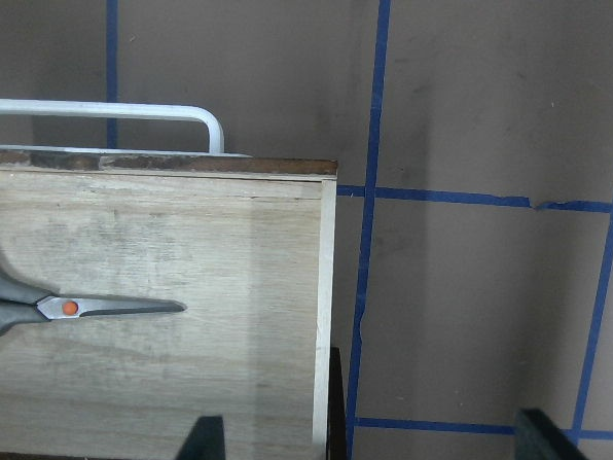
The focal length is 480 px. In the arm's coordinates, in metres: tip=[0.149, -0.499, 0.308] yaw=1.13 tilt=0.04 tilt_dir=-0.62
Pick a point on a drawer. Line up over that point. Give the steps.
Drawer: pixel (324, 310)
Spot straight below the gripper: (346, 266)
Gap right in the image: about -0.018 m
Gap up in the image: about -0.002 m
Image right, in the arm's axes = (cos(yaw), sin(yaw)) = (cos(1.13), sin(1.13)) = (0.427, 0.904)
Image up, in the arm's axes = (-sin(yaw), cos(yaw)) = (-0.904, 0.427)
Move = gap right * image right + gap up * image up = -0.018 * (0.427, 0.904) + (-0.002) * (-0.904, 0.427) = (-0.006, -0.017) m
New position = tip + move = (0.149, -0.499) + (-0.006, -0.017) = (0.143, -0.516) m
Distance to move = sqrt((-0.006)^2 + (-0.017)^2) = 0.018 m
Lined up to begin with (within 0.02 m)? 0.018 < 0.02, so yes
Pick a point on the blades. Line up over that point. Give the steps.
Blades: pixel (94, 305)
Spot straight below the gripper: (346, 266)
Gap right in the image: about -0.188 m
Gap up in the image: about -0.005 m
Image right, in the arm's axes = (cos(yaw), sin(yaw)) = (cos(1.13), sin(1.13)) = (0.427, 0.904)
Image up, in the arm's axes = (-sin(yaw), cos(yaw)) = (-0.904, 0.427)
Move = gap right * image right + gap up * image up = -0.188 * (0.427, 0.904) + (-0.005) * (-0.904, 0.427) = (-0.076, -0.172) m
New position = tip + move = (0.149, -0.499) + (-0.076, -0.172) = (0.073, -0.671) m
Distance to move = sqrt((-0.076)^2 + (-0.172)^2) = 0.188 m
Lined up to begin with (within 0.02 m)? 0.188 >= 0.02, so no
